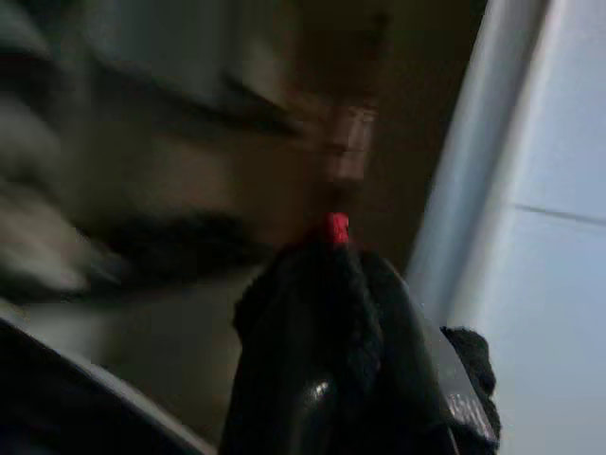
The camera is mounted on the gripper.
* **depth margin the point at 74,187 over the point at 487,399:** 72.7 cm.
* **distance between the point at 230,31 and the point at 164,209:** 40.3 cm.
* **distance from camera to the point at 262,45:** 83.5 cm.
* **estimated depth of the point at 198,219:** 85.3 cm.
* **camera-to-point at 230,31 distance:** 81.1 cm.
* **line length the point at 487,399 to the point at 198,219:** 83.2 cm.
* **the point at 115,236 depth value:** 80.0 cm.
